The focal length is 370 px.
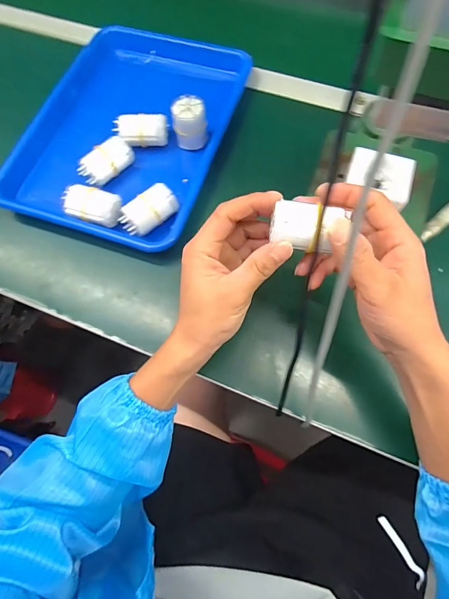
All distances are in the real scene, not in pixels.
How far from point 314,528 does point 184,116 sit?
0.535 metres

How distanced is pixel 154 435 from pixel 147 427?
0.013 m

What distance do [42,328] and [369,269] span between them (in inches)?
34.98

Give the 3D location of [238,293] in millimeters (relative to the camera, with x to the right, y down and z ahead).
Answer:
(11, -6, 291)

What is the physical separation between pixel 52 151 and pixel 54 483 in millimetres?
396

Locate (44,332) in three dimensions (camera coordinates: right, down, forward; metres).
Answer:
(-0.464, 0.081, 0.950)

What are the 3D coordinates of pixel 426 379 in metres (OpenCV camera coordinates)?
(0.150, 0.058, 0.281)

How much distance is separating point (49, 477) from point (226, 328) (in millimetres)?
205

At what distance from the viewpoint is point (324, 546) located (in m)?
0.474

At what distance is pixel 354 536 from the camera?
18.65 inches

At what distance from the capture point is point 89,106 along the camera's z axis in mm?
496

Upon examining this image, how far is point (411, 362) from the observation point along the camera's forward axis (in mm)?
284

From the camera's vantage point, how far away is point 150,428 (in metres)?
0.332

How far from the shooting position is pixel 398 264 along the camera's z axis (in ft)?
0.893

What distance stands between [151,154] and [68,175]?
127mm

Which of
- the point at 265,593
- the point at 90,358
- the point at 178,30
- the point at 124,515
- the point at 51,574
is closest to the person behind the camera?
the point at 51,574

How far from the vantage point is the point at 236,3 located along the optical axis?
0.808 m

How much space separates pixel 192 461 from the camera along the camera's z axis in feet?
1.766

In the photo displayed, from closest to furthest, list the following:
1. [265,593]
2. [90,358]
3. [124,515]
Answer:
[124,515] < [265,593] < [90,358]

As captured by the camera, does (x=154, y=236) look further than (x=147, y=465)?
Yes

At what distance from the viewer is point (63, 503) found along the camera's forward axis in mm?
326

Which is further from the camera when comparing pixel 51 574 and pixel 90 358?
pixel 90 358
